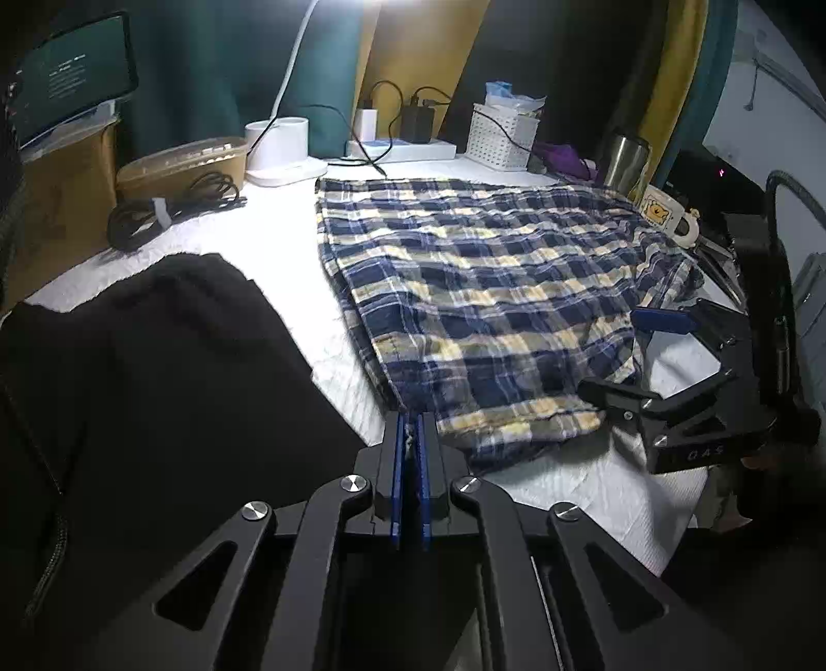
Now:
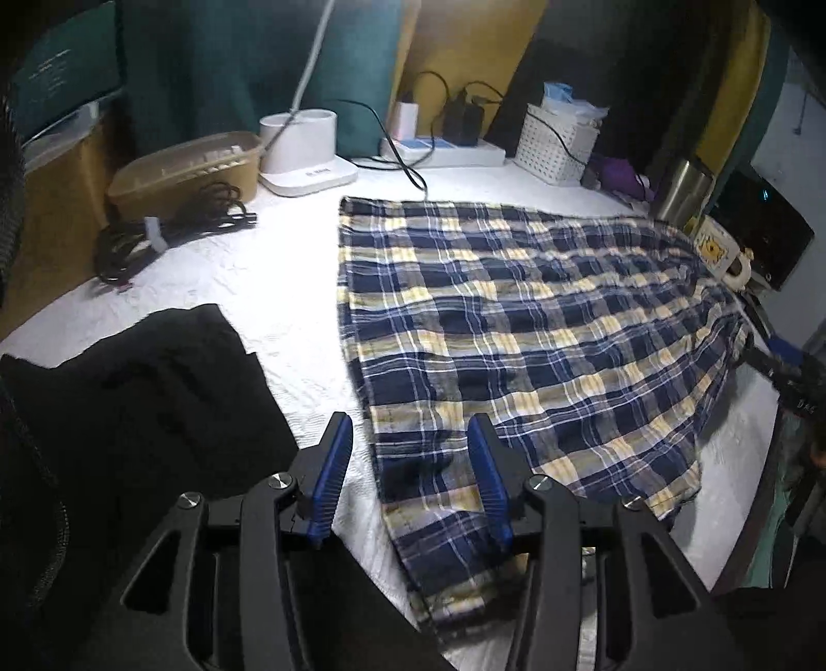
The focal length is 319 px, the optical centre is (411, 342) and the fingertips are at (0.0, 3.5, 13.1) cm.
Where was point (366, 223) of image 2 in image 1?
[338, 197]
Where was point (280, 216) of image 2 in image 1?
[266, 199]
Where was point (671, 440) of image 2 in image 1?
[609, 339]
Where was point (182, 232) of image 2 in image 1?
[184, 211]
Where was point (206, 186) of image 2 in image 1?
[203, 175]
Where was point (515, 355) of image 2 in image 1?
[465, 268]
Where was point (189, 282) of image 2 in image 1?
[194, 245]
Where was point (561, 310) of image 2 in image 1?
[503, 245]
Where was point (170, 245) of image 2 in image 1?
[173, 222]
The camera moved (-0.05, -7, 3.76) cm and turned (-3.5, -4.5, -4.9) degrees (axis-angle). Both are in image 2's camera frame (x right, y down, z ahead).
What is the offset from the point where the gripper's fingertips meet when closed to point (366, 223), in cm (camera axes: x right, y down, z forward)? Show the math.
In image 1: (338, 197)
Lens distortion: too large to triangulate
Estimated depth ~ 24.1 cm
Right of the camera ~ -3.6 cm
Down from the camera ~ -9.5 cm
Offset = (right, down, depth) - fingertips = (-3.6, -9.5, 24.1) - (0.0, 3.5, 13.1) = (-3.6, -13.0, 11.0) cm
Between the fingers? no
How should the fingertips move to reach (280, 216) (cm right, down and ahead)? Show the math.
In image 1: (266, 199)
Lens distortion: too large to triangulate
Estimated depth ~ 25.4 cm
Right of the camera ~ -11.8 cm
Down from the camera ~ -11.3 cm
Offset = (right, down, depth) - fingertips = (-11.8, -11.3, 25.4) - (0.0, 3.5, 13.1) = (-11.8, -14.8, 12.3) cm
Between the fingers? no
